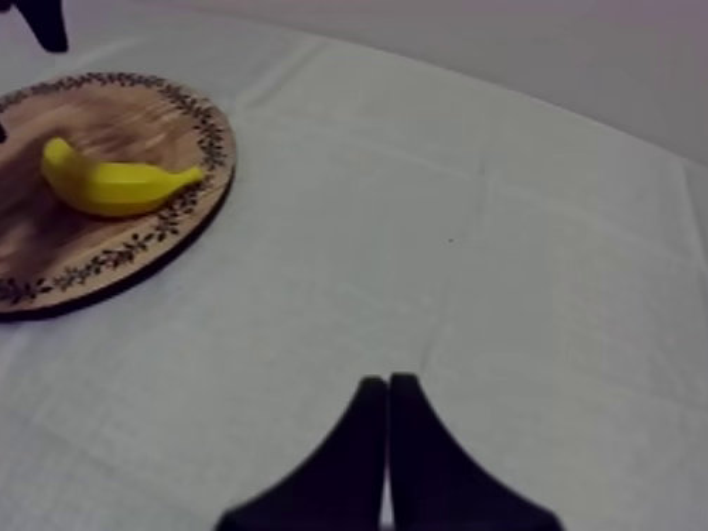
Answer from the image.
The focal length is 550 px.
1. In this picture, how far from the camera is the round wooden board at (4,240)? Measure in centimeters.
32.9 cm
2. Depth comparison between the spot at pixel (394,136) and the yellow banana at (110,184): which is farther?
The spot at pixel (394,136)
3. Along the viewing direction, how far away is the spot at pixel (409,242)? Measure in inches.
15.3 in
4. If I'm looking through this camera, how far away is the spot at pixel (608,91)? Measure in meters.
0.557 m
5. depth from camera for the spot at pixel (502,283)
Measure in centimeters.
37.5 cm
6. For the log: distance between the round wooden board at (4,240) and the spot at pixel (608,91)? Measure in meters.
0.608 m
